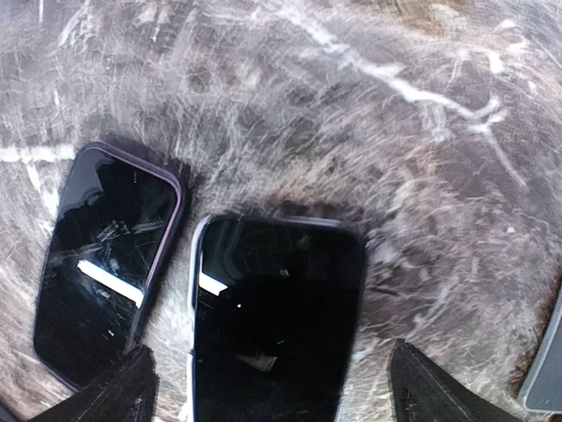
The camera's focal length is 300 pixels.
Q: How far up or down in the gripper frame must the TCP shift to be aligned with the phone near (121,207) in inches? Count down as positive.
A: -1.2
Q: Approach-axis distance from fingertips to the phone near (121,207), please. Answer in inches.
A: 2.4
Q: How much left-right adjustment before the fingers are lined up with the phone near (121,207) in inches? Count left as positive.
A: 3.0
